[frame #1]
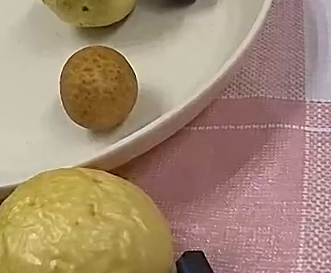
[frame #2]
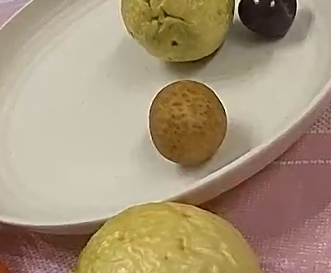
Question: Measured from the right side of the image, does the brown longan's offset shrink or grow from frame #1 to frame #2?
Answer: Shrink

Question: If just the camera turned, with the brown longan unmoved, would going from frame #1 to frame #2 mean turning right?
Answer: No

